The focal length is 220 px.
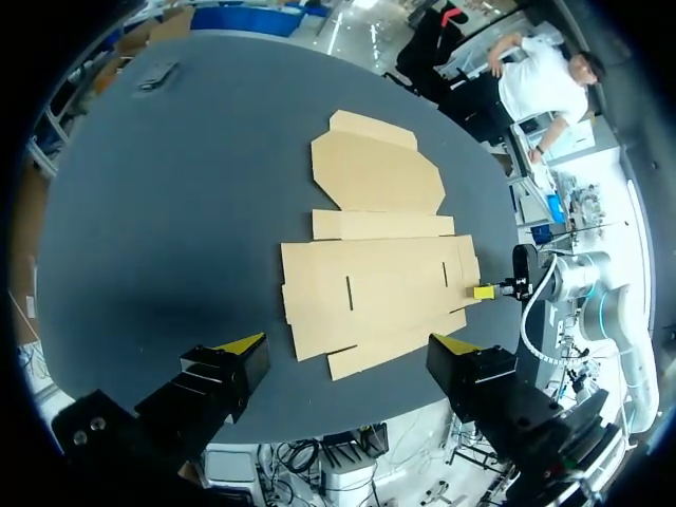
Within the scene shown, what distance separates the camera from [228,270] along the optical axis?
22.1 centimetres

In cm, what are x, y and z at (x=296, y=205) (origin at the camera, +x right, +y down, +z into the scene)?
(-6.4, -6.9, 26.7)

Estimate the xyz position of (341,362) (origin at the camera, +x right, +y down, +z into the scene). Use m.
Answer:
(-0.008, 0.132, 0.268)

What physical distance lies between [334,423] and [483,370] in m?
0.267

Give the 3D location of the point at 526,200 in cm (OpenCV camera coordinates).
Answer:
(266.9, -91.0, 243.8)

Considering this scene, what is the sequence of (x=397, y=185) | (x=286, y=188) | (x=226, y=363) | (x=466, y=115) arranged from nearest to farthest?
(x=226, y=363)
(x=286, y=188)
(x=397, y=185)
(x=466, y=115)

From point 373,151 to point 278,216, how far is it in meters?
0.197

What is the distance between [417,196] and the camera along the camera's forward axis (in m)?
0.370

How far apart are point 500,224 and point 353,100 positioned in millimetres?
515

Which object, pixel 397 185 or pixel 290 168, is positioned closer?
pixel 290 168

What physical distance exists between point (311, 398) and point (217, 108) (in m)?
0.422

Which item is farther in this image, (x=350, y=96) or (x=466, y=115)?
(x=466, y=115)

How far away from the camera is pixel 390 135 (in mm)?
364

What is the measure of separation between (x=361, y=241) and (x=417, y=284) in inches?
4.70

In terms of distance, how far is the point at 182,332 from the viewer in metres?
0.186

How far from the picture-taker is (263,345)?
9.4 cm

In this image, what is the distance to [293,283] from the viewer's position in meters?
0.252

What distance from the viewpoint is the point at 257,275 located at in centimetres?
23.6

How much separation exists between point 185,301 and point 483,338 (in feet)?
1.847

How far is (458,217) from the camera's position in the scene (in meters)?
0.425

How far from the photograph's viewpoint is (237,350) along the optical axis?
8.1 cm

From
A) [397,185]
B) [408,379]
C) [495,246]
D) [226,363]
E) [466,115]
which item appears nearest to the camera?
[226,363]

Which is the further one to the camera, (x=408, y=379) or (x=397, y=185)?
(x=397, y=185)
